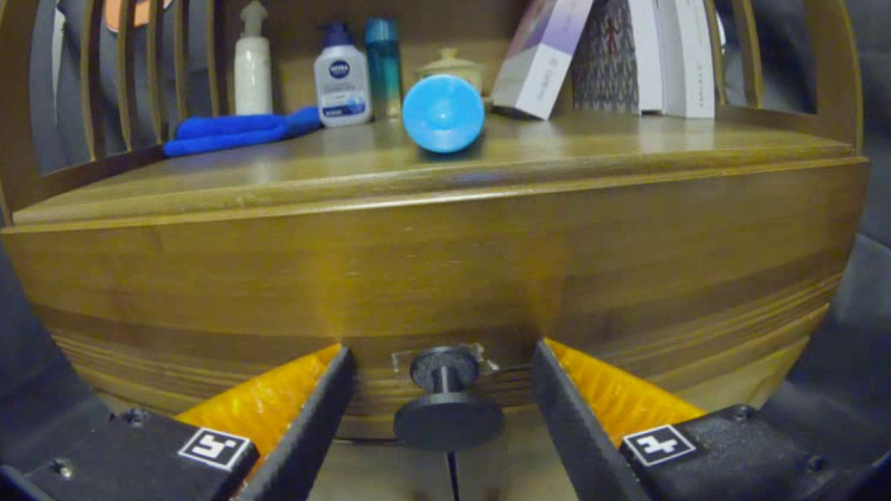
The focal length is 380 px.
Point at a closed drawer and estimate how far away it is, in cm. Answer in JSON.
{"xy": [432, 277], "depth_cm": 12.6}
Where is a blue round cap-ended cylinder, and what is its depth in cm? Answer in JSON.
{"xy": [443, 113], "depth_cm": 14.6}
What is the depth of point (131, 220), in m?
0.12
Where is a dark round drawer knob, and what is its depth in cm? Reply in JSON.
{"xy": [449, 402], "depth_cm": 10.1}
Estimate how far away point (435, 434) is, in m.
0.10
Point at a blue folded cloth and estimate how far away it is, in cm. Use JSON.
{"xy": [236, 131], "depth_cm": 31.2}
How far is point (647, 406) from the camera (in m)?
0.08
